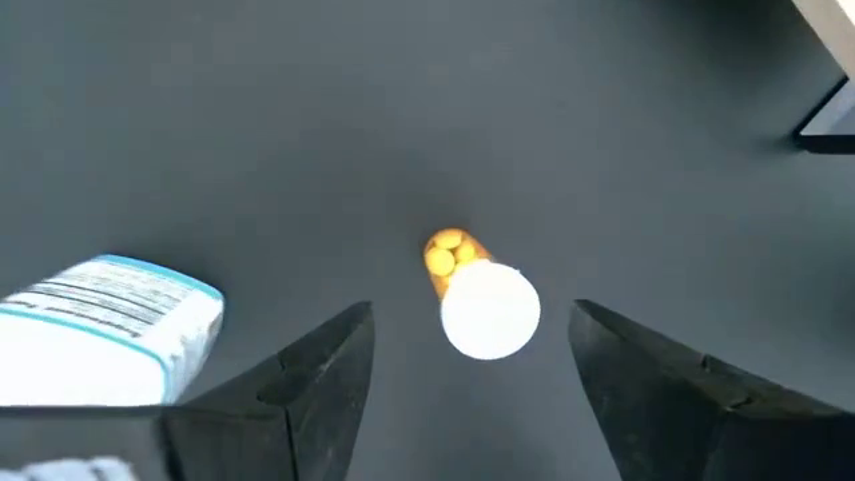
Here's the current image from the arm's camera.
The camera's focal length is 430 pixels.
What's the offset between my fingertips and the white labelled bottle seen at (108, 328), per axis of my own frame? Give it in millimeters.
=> Left by 100 mm, then down by 8 mm, then forward by 7 mm.
